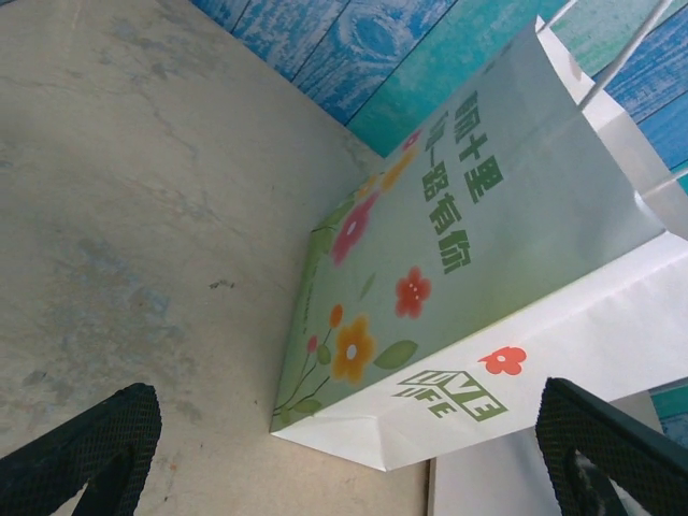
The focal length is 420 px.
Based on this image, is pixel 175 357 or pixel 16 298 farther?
pixel 175 357

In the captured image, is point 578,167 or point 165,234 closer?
point 578,167

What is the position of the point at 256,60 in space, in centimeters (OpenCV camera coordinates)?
(-11.4, -25.1, 53.0)

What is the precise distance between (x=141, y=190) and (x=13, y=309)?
0.13 metres

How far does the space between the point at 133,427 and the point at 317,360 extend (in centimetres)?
20.9

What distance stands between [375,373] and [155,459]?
0.14m

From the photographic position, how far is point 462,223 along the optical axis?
21.3 cm

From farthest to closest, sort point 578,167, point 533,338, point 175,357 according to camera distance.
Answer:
point 175,357 > point 533,338 > point 578,167

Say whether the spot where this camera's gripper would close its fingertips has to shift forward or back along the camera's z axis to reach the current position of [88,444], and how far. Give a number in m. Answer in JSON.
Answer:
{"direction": "back", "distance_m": 0.024}

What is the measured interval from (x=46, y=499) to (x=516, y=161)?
0.20m

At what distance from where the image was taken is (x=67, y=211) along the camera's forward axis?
28.8cm

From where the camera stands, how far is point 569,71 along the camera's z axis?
0.28 m

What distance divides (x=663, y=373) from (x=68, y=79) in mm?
454

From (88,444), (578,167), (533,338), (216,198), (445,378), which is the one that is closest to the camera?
(88,444)

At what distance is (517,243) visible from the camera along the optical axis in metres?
0.18

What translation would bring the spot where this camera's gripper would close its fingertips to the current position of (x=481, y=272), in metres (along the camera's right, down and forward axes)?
(0.061, -0.027, 0.097)

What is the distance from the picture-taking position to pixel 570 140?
171 millimetres

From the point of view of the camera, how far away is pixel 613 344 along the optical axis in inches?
7.44

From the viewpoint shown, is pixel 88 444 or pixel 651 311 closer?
pixel 88 444

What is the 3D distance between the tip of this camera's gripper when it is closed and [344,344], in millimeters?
175

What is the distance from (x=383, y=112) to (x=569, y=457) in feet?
1.83

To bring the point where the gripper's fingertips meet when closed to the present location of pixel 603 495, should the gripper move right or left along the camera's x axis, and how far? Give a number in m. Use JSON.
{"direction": "right", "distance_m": 0.049}

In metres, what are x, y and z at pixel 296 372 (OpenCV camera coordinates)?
(-0.037, 0.084, 0.309)

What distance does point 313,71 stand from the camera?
0.56 meters

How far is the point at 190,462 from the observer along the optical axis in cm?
25.9

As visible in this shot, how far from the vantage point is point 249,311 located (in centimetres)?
34.1

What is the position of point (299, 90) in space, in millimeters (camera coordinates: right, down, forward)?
(-62, -224, 560)
